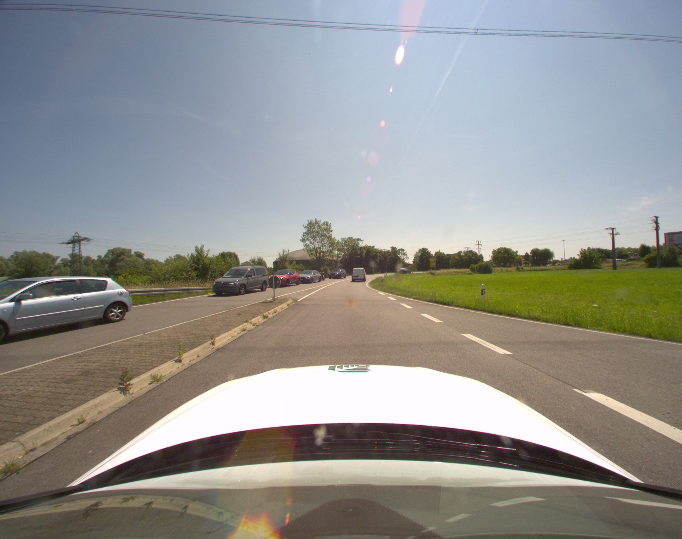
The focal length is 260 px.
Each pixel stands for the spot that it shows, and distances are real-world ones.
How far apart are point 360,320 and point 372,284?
17.6 metres

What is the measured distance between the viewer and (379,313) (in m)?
9.05

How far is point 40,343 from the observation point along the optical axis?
223 inches

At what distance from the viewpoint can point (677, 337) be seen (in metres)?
5.65

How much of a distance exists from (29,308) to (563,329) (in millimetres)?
13085

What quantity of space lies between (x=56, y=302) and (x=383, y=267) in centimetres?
7164

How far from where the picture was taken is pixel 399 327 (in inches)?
273

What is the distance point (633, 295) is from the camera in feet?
49.9

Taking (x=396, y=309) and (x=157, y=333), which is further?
(x=396, y=309)

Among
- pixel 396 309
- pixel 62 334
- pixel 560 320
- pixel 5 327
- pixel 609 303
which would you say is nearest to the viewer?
pixel 5 327

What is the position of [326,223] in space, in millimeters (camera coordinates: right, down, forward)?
(-3474, -8022, 46977)

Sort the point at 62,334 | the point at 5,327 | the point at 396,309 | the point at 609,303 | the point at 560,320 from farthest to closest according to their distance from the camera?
the point at 609,303 > the point at 396,309 > the point at 560,320 > the point at 62,334 > the point at 5,327

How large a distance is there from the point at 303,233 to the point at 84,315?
37532 millimetres

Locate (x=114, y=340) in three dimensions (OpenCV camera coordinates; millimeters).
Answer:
(-5202, 1611, 5736)

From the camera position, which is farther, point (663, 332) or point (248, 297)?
point (248, 297)

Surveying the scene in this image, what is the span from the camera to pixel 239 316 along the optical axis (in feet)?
26.2

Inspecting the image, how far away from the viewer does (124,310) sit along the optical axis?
8176 millimetres

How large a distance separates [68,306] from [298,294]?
1044 centimetres

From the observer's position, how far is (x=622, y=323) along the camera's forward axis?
260 inches

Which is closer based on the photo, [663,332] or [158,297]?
[663,332]

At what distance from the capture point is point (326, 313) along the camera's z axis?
8.96 meters

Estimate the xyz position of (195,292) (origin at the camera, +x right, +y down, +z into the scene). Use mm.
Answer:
(-9480, 1512, 16053)

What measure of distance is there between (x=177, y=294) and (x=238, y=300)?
452 cm
